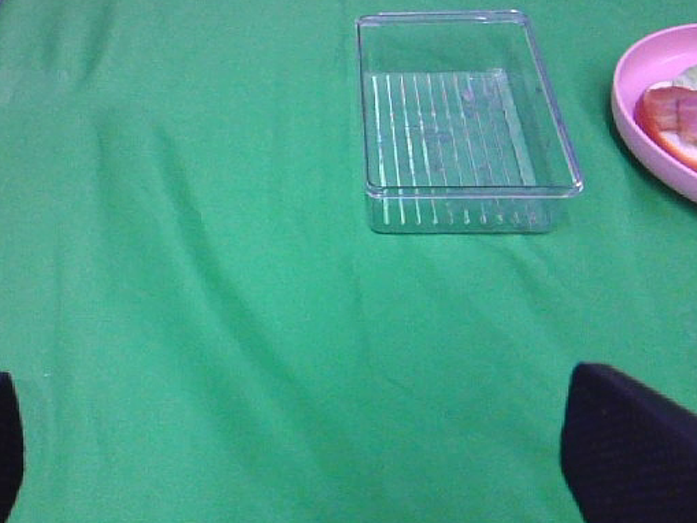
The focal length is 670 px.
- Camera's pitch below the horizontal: 53 degrees
